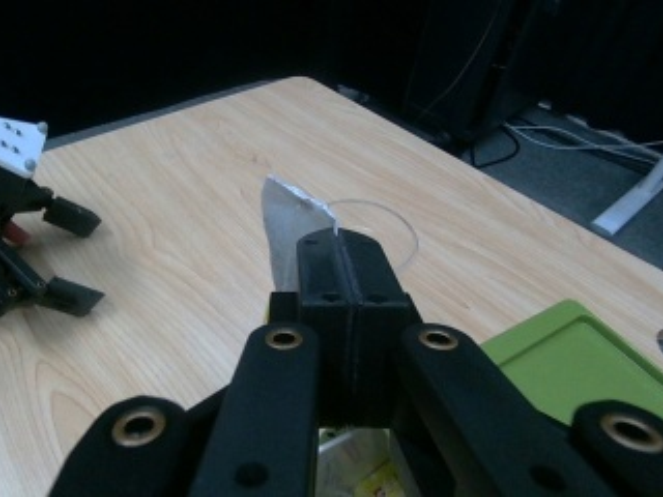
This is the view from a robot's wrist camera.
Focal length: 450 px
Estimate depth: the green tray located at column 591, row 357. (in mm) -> 201 mm
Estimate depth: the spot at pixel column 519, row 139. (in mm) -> 1947 mm
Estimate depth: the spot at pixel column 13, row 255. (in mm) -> 272 mm
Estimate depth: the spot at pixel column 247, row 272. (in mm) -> 373 mm
